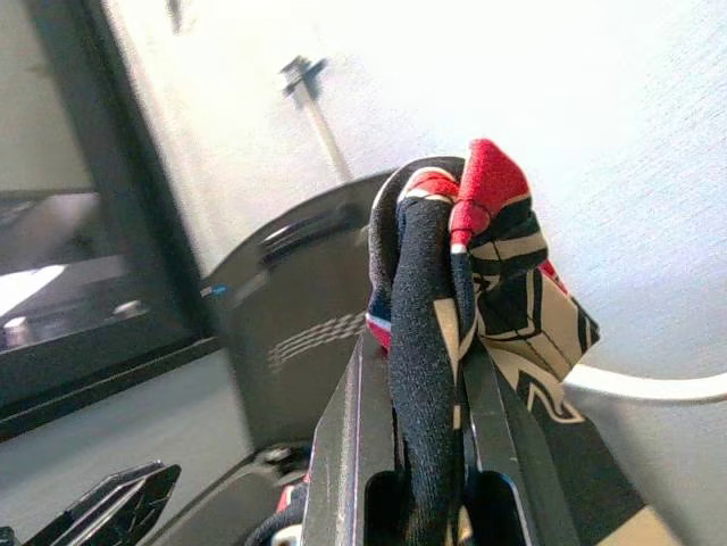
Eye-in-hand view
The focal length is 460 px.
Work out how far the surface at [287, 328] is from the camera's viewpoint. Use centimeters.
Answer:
Depth: 55.0cm.
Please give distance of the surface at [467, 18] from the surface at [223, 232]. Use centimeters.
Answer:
Straight line: 49.6cm.
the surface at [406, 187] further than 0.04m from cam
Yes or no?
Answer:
Yes
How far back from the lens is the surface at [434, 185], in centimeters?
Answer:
8.7cm.
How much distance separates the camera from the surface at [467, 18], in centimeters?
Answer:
Depth: 50.6cm.
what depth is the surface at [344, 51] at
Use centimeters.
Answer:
About 60.3cm.
